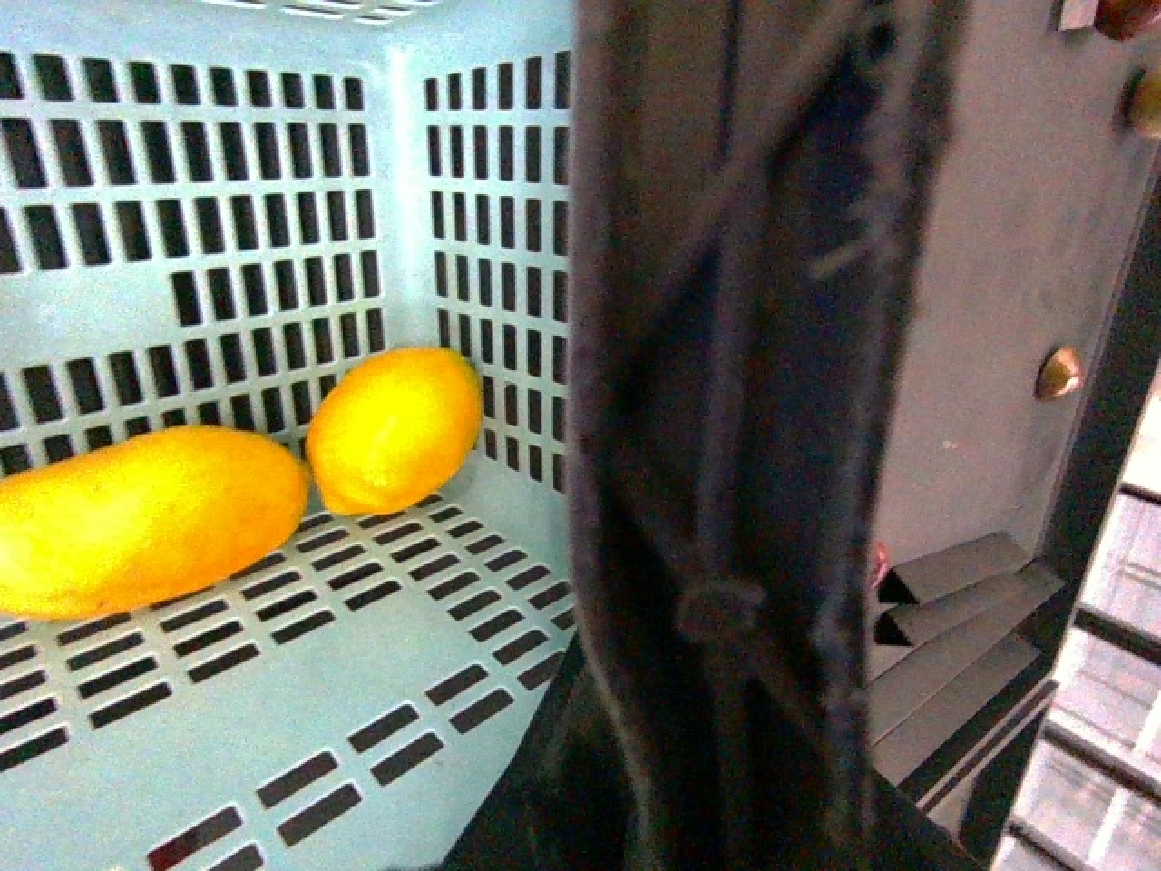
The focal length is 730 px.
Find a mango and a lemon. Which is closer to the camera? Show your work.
Mango: at (136, 519), depth ≈ 24.0 cm
Lemon: at (392, 427), depth ≈ 29.0 cm
Depths: 24.0 < 29.0
Answer: mango
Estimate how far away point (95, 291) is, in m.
0.254
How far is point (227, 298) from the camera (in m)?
0.285
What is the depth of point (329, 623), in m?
0.261
